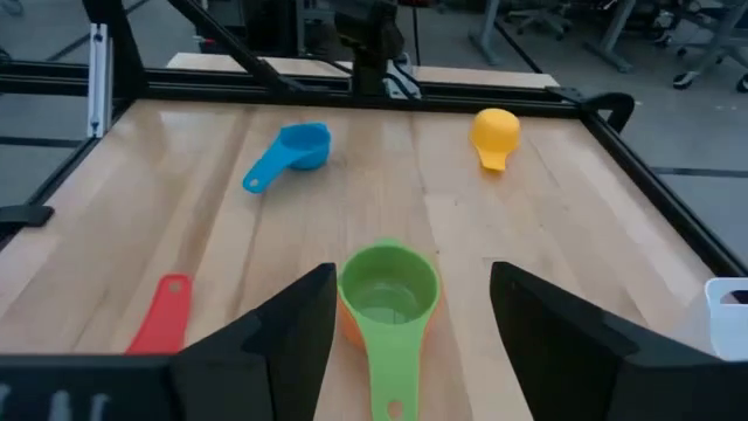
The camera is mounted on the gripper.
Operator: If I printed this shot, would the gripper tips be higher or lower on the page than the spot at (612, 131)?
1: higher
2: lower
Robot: 2
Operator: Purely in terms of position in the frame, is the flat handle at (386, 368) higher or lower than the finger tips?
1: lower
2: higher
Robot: 1
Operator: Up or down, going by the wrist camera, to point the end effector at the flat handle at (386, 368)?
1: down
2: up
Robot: 1
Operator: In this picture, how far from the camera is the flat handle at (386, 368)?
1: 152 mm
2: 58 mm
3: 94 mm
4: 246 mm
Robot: 4
